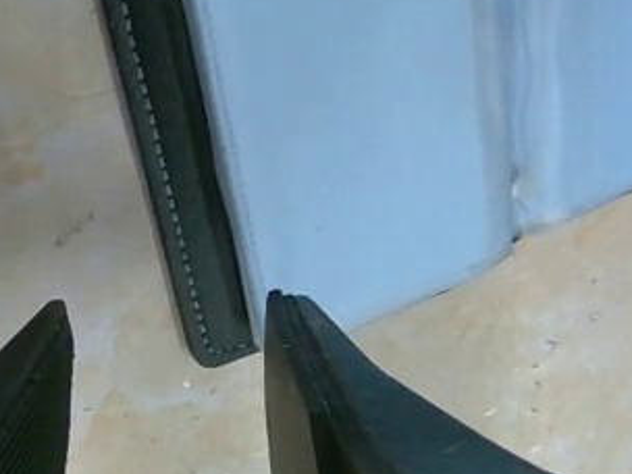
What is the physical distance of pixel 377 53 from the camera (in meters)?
0.170

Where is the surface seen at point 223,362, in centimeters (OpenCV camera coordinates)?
(-2.0, 2.6, 18.9)

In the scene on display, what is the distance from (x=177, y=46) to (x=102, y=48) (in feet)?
0.043

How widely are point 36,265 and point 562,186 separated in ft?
0.385

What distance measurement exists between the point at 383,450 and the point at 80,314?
98mm

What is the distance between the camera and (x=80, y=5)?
0.478 ft

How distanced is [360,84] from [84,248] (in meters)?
0.060

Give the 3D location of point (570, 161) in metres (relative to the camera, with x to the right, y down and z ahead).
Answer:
(0.055, -0.017, 0.207)

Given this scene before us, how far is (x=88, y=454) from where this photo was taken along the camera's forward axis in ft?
0.611

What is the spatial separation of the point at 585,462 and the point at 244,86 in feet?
0.558

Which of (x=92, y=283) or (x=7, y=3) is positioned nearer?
(x=7, y=3)

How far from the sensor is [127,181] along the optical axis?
6.45 inches

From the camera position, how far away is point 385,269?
0.192m

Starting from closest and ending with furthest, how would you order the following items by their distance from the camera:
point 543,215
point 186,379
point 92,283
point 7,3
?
point 7,3 < point 92,283 < point 186,379 < point 543,215

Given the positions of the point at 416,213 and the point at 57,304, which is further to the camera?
the point at 416,213

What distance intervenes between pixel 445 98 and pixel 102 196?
70mm

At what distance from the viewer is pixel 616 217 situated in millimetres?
233

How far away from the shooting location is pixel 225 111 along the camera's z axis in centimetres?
15.8

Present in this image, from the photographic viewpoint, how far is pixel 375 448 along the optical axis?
0.088 m

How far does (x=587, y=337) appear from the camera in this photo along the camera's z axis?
0.248 metres

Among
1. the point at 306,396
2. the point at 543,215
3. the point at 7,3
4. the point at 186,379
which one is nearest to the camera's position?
the point at 306,396

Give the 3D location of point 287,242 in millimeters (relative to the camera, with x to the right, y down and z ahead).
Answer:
(-6, 1, 176)

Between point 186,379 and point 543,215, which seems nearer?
point 186,379
